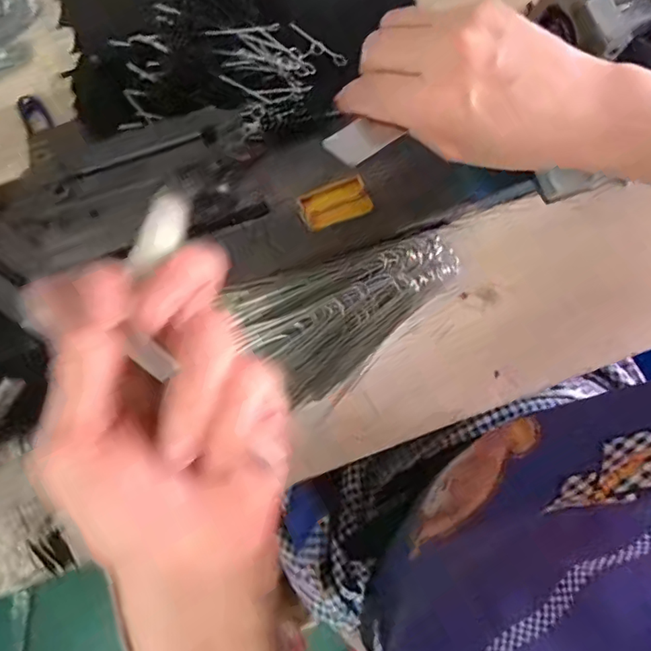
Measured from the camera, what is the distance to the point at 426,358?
0.42 meters

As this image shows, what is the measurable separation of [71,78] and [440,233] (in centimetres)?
34.6

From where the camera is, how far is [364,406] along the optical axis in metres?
0.41

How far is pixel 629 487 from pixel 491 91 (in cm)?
19.4

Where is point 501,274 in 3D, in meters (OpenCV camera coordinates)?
(0.152, -0.044, 0.422)

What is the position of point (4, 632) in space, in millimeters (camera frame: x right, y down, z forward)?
(-210, 201, 354)

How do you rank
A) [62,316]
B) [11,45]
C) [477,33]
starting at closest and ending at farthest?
[62,316] → [477,33] → [11,45]

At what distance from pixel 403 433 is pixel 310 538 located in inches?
5.45

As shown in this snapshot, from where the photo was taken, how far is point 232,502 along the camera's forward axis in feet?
0.62

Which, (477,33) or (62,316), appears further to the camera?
(477,33)

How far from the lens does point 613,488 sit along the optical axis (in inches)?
9.45

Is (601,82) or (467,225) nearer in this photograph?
(601,82)

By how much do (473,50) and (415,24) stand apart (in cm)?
3.4

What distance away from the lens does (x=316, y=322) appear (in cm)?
38.7

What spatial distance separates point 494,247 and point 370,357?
0.475 feet

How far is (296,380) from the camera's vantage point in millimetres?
395

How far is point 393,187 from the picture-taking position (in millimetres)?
395

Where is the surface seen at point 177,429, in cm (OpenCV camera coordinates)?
(-5.0, 3.5, 17.5)

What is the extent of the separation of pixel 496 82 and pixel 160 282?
0.17 metres

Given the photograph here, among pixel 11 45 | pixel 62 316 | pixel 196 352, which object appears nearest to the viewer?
pixel 62 316

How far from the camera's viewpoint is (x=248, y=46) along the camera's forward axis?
407 mm

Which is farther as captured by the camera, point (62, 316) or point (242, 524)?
point (242, 524)

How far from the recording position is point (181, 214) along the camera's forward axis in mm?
230
